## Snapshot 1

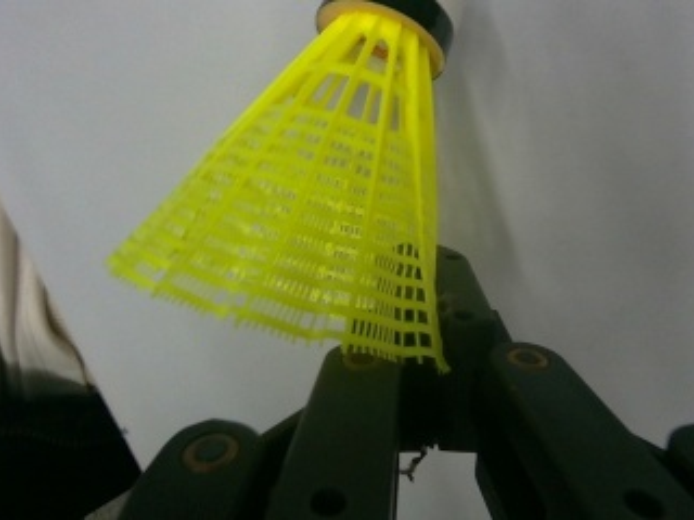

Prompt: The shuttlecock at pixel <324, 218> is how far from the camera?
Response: 7.1 cm

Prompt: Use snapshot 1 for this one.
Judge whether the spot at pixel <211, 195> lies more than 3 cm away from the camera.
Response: yes

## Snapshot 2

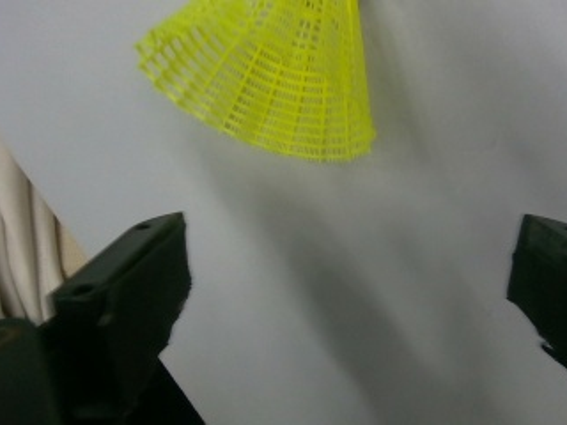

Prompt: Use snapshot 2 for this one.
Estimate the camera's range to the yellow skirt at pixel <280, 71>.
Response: 13.2 cm

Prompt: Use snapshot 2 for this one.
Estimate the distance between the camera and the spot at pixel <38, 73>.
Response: 15.1 cm

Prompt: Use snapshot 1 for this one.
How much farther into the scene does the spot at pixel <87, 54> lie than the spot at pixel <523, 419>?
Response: 7.3 cm

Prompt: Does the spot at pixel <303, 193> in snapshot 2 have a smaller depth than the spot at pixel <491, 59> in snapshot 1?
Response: no

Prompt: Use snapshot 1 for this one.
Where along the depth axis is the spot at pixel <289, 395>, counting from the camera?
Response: 14.5 cm

